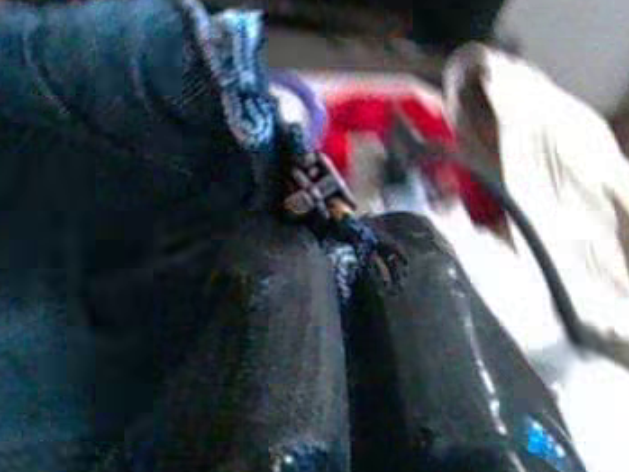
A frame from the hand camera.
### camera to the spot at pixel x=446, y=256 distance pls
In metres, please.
0.081 metres

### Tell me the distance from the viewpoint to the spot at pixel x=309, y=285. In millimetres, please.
72 millimetres

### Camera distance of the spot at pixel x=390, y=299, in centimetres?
7.4 centimetres

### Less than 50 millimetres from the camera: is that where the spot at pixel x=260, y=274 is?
Nope

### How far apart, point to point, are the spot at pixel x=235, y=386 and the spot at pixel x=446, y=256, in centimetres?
3.0 centimetres

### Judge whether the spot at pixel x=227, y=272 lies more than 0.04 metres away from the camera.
Yep

